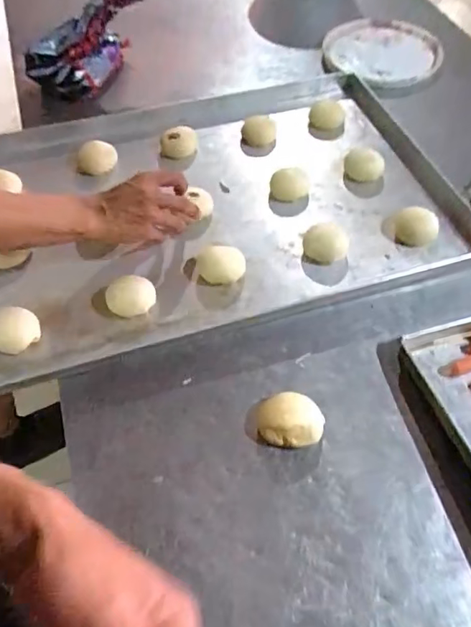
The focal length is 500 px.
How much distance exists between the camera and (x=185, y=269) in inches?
26.97

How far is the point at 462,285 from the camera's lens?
26.59 inches

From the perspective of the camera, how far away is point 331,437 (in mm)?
552

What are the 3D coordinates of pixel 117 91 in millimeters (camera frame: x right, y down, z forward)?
(-241, -454, 1022)

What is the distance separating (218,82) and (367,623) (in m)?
0.923

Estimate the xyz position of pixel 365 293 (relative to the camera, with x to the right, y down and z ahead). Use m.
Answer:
(0.170, -0.026, 0.651)

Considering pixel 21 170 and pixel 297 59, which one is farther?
pixel 297 59

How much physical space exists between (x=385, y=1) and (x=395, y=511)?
3.631ft

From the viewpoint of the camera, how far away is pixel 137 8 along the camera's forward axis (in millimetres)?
1035

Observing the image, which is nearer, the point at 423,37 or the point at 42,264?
the point at 42,264

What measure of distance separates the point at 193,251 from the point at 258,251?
3.59 inches

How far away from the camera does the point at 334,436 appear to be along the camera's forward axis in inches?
21.82

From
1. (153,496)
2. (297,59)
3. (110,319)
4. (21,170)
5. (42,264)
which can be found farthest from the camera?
(297,59)

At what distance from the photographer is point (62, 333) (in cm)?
62.2

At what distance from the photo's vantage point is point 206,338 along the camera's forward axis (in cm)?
60.4

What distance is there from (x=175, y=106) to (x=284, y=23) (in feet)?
1.733

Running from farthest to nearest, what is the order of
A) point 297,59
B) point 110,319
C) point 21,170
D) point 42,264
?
point 297,59, point 21,170, point 42,264, point 110,319

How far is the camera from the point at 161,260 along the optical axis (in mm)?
666

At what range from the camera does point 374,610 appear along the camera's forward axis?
456 millimetres

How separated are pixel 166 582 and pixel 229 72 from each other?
942 mm

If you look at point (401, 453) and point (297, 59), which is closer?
point (401, 453)

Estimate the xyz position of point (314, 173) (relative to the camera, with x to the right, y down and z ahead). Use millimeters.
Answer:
(127, -225, 802)

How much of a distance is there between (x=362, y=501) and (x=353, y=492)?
0.041ft
